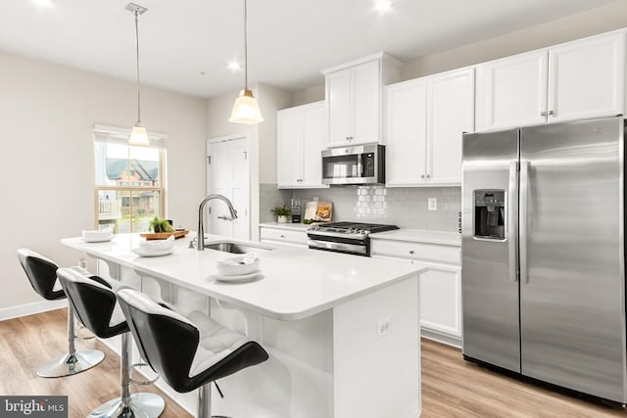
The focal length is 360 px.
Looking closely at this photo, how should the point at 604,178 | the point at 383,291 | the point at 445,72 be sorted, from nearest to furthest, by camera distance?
the point at 383,291, the point at 604,178, the point at 445,72

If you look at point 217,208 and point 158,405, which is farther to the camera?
point 217,208

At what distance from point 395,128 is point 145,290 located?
2.66 meters

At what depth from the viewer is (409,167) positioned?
355cm

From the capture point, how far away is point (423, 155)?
11.3 ft

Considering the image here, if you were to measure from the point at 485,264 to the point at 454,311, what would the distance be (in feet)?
1.91

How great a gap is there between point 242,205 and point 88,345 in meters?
2.46

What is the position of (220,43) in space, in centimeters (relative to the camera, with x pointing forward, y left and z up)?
(345, 88, 158)

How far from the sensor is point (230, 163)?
16.8 ft

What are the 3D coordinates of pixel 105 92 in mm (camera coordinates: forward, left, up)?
(4355, 2502, 1401)

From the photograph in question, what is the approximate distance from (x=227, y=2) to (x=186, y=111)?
2737 mm

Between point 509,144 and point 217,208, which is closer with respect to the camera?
point 509,144

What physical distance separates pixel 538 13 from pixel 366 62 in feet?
4.97

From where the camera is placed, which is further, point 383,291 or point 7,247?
point 7,247

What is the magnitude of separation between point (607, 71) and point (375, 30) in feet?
5.73

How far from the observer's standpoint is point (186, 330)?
1227mm

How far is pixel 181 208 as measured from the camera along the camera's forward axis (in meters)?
5.16

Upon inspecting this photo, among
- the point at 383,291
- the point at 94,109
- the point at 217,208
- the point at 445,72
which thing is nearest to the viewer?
the point at 383,291

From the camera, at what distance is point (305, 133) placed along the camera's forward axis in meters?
4.50

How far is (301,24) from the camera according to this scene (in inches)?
122

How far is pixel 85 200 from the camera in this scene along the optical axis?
4223mm

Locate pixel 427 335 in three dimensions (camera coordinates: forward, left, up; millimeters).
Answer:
(3260, -1026, -1137)

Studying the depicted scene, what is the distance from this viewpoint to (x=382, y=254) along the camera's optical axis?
3.37 m
